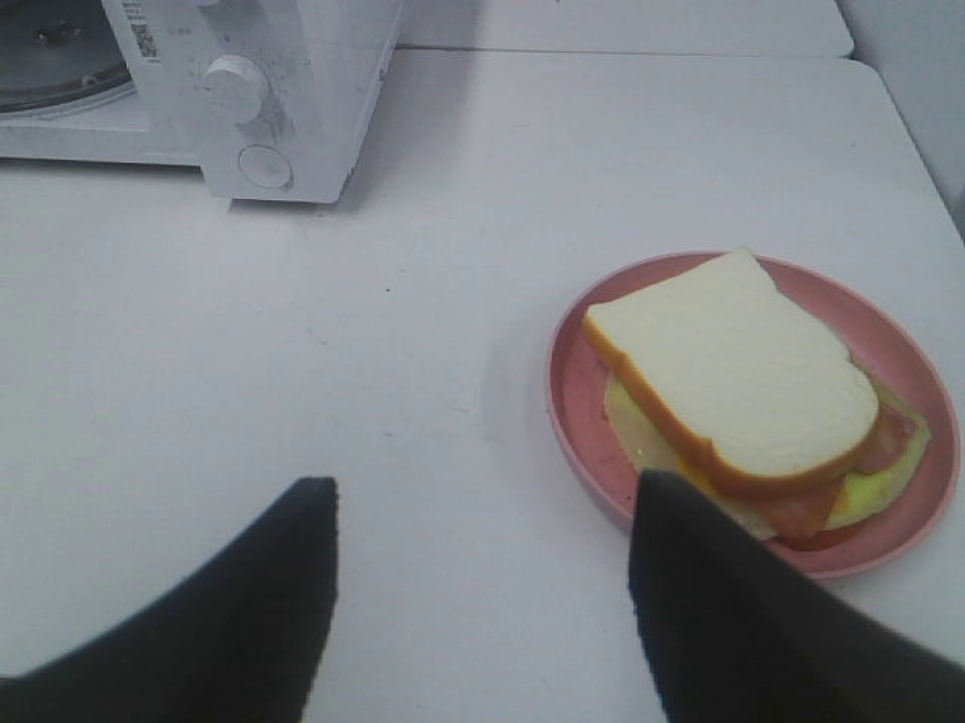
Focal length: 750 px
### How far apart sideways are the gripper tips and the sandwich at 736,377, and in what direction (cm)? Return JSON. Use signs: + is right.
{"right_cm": 12.7}

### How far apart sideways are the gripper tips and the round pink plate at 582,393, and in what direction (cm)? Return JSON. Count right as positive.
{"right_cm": 6.1}

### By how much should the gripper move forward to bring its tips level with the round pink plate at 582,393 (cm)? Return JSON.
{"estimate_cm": 27.5}

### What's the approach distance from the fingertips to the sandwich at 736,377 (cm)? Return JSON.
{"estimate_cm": 22.9}

